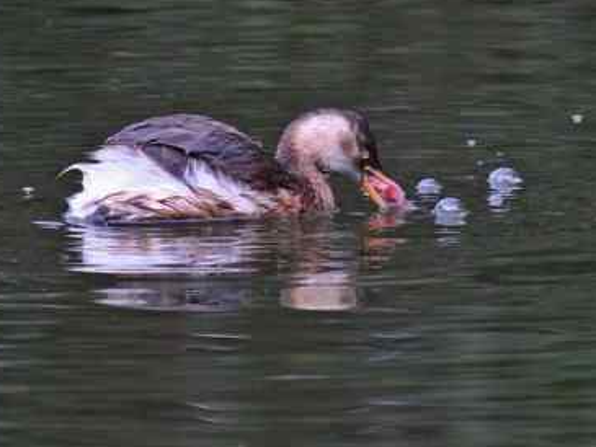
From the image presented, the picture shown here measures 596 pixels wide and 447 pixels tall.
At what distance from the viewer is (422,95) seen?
23.8 meters

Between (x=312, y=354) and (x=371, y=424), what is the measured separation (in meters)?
1.35

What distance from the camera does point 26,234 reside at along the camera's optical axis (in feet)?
62.0

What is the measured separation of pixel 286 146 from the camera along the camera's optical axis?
20.6m

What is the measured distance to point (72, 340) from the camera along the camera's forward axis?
15872 millimetres

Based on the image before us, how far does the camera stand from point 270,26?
87.4 feet

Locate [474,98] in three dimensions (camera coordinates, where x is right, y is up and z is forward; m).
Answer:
(0.78, 0.56, 23.61)

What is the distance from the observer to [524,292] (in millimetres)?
16883

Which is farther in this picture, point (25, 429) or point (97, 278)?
point (97, 278)

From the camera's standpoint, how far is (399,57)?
2534cm

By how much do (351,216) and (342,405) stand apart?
5.75 metres

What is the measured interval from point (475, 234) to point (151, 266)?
4.53 ft

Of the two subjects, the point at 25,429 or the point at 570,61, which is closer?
the point at 25,429

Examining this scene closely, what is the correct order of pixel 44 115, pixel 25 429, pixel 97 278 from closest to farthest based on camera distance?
pixel 25 429 → pixel 97 278 → pixel 44 115

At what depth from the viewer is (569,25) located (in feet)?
87.7

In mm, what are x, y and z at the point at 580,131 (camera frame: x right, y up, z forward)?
(1190, 389, 22353)

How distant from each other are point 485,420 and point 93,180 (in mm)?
5194

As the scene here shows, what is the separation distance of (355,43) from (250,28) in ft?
2.48

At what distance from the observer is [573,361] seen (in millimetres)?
15424

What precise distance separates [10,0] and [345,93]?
15.5ft

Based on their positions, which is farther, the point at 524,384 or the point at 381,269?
the point at 381,269

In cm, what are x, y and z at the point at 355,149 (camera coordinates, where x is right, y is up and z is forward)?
(22, 28, 2025)

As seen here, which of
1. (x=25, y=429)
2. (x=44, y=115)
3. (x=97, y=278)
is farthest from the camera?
(x=44, y=115)
